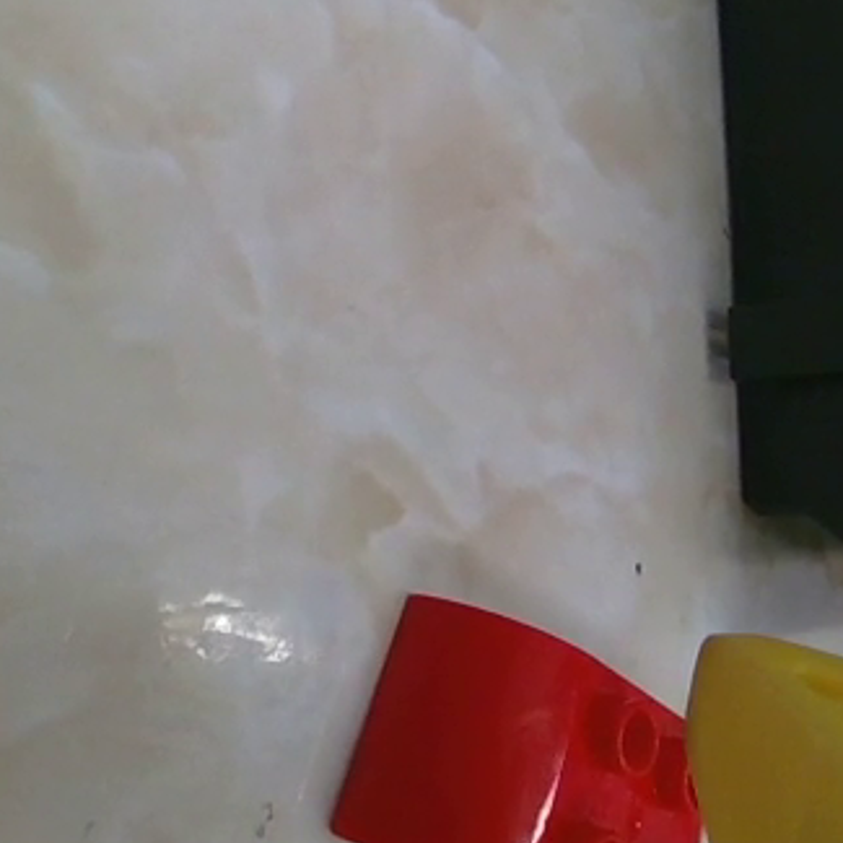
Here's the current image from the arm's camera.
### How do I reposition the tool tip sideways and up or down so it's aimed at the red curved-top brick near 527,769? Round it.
2 cm right, 3 cm down

